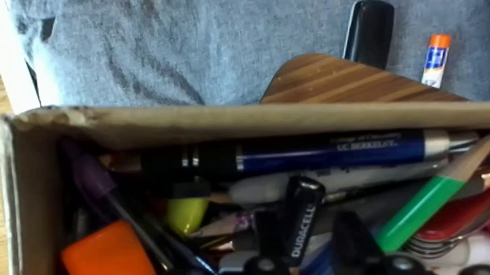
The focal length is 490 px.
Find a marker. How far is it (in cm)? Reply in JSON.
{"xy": [371, 148], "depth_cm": 17.4}
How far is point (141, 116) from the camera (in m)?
0.14
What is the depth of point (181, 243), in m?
0.19
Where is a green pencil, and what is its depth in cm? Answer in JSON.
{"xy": [445, 184], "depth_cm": 17.3}
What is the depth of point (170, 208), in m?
0.19
